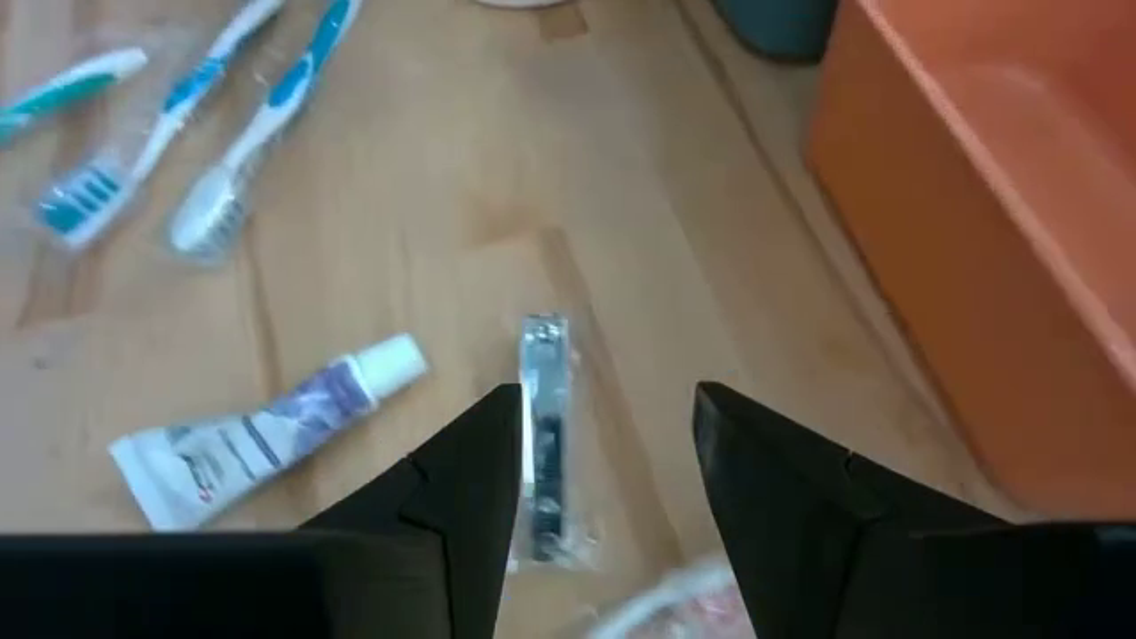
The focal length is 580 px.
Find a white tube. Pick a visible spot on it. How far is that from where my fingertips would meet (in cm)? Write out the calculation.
Where the fingertips would meet: at (622, 418), depth ≈ 10.9 cm
White tube: at (267, 435), depth ≈ 17.8 cm
Ahead = object depth − fingertip depth = 17.8 − 10.9 = 6.9 cm
Right of the fingertips ≈ -10.3 cm
Down from the fingertips ≈ 1.7 cm
Distance = √(ahead² + right² + down²) = √(6.9² + (-10.3)² + 1.7²) = 12.5 cm
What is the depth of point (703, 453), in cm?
10.1
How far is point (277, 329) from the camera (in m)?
0.213
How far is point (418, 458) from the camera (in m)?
0.074
